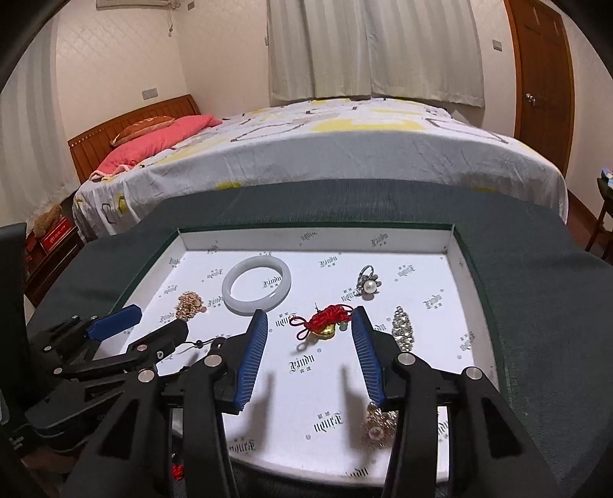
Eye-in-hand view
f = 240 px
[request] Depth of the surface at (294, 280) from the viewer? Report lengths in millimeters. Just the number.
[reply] 222
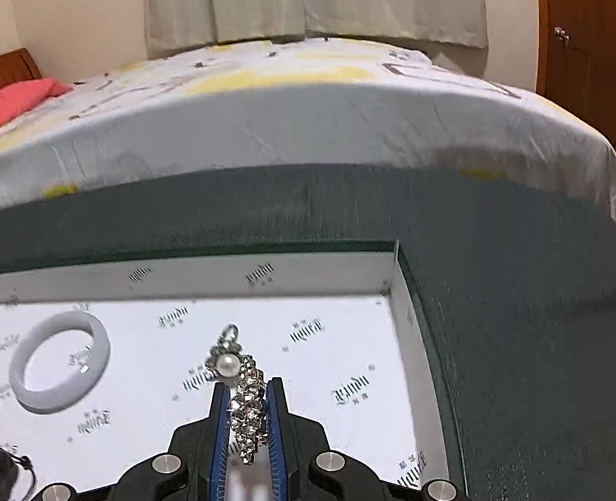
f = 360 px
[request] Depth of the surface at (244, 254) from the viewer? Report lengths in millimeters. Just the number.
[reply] 194
